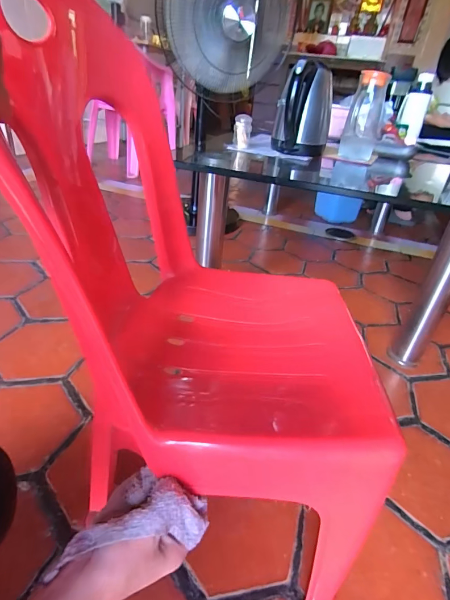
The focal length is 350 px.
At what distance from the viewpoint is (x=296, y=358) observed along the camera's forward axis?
43.7cm

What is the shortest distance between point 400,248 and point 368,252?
8.35 inches

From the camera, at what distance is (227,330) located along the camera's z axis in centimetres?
48.7

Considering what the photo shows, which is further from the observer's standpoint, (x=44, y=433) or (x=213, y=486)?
(x=44, y=433)

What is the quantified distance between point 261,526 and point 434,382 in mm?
597

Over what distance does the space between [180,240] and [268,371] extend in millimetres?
245

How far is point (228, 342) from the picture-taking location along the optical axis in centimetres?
46.6

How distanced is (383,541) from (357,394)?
1.152 ft

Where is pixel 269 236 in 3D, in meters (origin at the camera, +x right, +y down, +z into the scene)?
(0.211, -0.303, 1.644)

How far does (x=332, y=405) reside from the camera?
35.9cm

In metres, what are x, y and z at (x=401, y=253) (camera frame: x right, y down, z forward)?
(0.824, -0.216, 1.620)

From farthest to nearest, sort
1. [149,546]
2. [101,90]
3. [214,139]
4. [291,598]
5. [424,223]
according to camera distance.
[424,223]
[214,139]
[291,598]
[101,90]
[149,546]

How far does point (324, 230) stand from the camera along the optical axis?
178.3cm

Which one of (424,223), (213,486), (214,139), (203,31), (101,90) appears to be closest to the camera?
(213,486)

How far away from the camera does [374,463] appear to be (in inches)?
11.74

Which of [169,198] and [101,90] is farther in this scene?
[169,198]

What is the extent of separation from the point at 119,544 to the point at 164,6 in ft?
4.68

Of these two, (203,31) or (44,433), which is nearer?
(44,433)

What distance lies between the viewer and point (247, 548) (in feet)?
1.74

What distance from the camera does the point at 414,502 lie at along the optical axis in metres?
0.61

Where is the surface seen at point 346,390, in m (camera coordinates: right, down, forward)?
(0.131, 0.098, 0.376)

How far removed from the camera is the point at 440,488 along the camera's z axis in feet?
2.08

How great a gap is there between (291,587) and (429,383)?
610 mm
